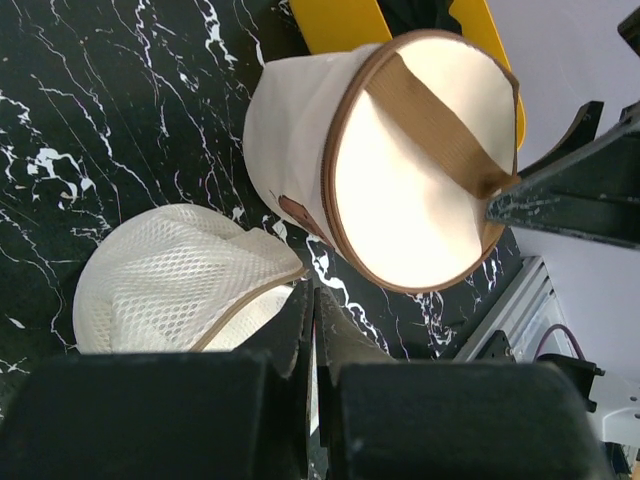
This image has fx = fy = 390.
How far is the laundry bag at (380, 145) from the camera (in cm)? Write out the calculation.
Physical span ≈ 13.6 cm
Edges: (380, 45), (380, 285)
Apparent span = 285 - 45 = 240 px
Distance from the camera = focal length * physical span / apparent span = 390 * 13.6 / 240 = 22.1 cm
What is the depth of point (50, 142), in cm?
28.4
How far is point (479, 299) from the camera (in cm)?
59.5
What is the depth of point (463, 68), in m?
0.229
